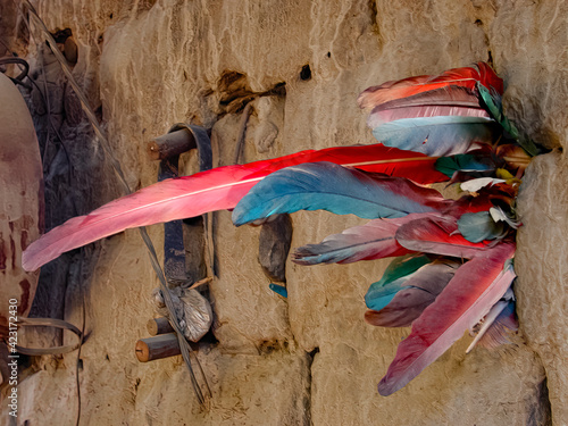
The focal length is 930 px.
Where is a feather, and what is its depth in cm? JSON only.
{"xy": [210, 195], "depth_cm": 89.0}
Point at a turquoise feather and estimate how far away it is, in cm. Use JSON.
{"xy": [335, 194], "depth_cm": 83.8}
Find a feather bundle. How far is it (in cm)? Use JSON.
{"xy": [382, 199], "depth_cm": 85.6}
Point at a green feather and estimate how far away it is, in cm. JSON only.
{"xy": [503, 120], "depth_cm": 84.1}
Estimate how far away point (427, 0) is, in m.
1.021
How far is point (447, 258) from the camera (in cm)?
84.9
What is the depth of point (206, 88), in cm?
130.5
